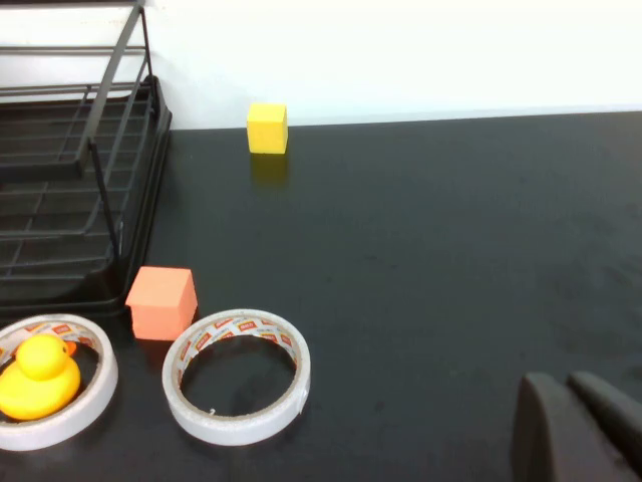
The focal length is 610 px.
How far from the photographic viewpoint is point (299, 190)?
572mm

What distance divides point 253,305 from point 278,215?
0.366 feet

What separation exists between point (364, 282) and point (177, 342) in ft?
0.51

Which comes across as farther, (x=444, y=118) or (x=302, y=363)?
(x=444, y=118)

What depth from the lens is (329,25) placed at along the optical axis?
2.010 ft

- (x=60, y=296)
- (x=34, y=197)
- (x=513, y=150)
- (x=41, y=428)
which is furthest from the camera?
(x=513, y=150)

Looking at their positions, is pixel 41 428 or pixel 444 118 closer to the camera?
pixel 41 428

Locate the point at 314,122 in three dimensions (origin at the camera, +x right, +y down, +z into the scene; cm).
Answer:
(-0.5, -14.8, 68.0)

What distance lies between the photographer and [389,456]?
369 mm

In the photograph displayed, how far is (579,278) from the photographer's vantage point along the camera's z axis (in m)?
0.49

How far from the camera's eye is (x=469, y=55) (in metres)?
0.64

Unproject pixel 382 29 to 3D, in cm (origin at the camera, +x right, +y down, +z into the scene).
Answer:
(6.4, -22.7, 62.0)

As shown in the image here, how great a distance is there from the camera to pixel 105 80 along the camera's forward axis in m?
0.44

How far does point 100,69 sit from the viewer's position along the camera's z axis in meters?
0.65

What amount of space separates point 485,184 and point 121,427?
388 mm

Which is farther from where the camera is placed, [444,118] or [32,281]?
[444,118]

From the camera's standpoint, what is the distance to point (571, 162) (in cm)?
61.4

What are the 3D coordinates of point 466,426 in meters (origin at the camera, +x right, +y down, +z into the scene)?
(0.093, 0.108, 0.385)

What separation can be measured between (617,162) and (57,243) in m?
0.53

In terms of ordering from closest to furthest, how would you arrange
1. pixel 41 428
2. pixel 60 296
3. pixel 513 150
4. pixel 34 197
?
1. pixel 41 428
2. pixel 60 296
3. pixel 34 197
4. pixel 513 150

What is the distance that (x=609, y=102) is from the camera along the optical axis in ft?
2.27

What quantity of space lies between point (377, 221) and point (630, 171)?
0.27m

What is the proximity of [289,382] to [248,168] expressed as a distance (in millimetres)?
259
